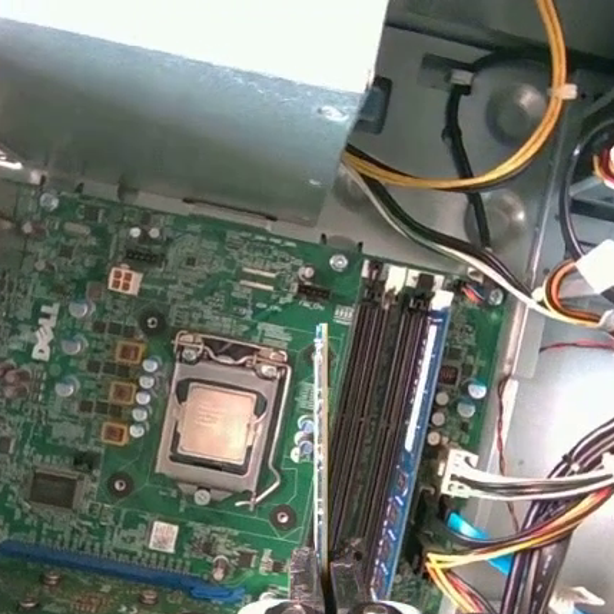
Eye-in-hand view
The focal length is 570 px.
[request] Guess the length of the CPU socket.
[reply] I'd guess 7.1 cm.
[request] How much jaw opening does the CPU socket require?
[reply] Roughly 5.0 cm.
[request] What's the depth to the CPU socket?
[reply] Close to 25.1 cm.
